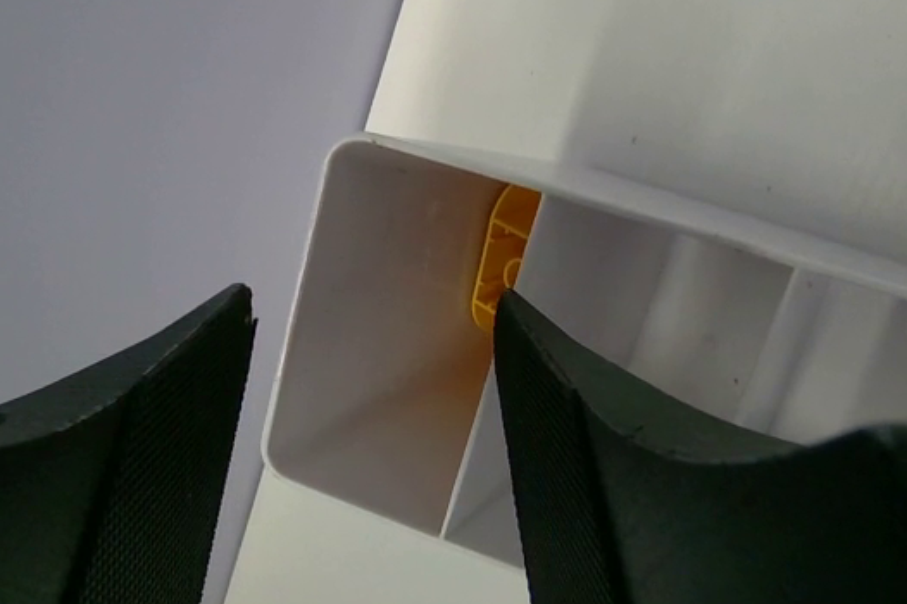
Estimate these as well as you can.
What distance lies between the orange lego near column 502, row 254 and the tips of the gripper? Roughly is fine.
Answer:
9 cm
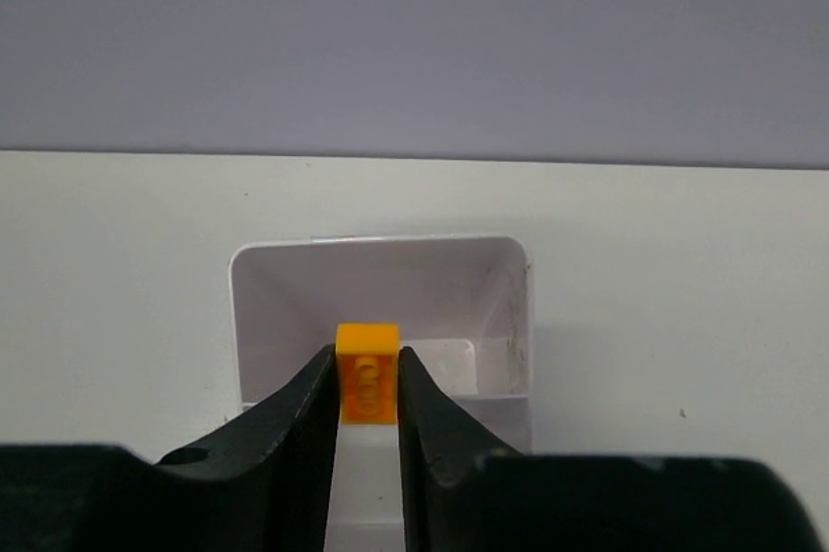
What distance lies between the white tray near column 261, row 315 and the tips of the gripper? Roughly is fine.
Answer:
6 cm
